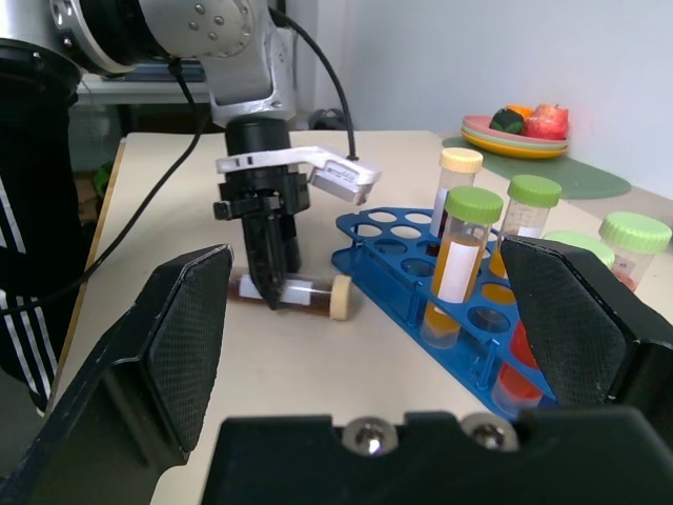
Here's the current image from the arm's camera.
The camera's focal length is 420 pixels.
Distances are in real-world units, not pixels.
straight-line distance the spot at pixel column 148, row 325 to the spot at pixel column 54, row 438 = 19 millimeters
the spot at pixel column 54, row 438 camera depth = 53 millimeters
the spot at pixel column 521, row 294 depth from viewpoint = 95 millimeters
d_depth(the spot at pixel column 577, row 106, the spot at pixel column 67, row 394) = 706 millimeters
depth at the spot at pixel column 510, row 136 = 729 millimeters
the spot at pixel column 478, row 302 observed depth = 293 millimeters
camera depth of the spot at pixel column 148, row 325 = 65 millimeters
